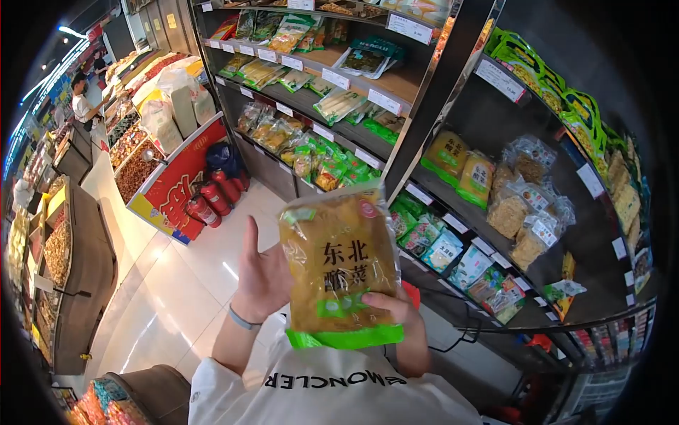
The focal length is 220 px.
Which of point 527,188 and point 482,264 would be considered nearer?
point 527,188

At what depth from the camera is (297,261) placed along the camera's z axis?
0.26m

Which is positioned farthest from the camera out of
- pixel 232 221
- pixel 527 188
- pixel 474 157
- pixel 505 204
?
pixel 232 221

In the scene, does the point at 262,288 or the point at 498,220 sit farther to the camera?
the point at 498,220

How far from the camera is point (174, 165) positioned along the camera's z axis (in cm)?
105.1

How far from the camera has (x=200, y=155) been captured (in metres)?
1.24

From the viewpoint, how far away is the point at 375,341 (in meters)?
0.31

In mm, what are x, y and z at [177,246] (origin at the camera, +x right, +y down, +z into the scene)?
(-1421, 254, 1556)

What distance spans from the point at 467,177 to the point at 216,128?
1475 millimetres

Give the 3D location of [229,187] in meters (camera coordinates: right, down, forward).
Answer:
(-0.844, -0.244, 1.551)

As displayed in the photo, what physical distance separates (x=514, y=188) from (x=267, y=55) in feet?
3.08

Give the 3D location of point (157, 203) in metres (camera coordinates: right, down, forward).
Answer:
(-1.172, -0.099, 1.064)

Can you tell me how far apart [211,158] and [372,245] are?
1.44 meters

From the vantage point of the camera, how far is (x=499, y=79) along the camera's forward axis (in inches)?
10.17

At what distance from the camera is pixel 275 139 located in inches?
50.45

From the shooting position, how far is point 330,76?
524 millimetres

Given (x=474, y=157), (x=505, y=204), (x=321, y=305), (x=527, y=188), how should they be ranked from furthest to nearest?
(x=474, y=157) > (x=505, y=204) > (x=527, y=188) > (x=321, y=305)

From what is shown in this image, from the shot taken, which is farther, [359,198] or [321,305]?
[359,198]

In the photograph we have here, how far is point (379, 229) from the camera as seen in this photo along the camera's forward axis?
0.31m

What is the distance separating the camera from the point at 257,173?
1777 millimetres

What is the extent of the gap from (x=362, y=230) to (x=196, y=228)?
174.3cm

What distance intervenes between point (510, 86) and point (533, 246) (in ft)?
1.98

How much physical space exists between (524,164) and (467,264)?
594 millimetres
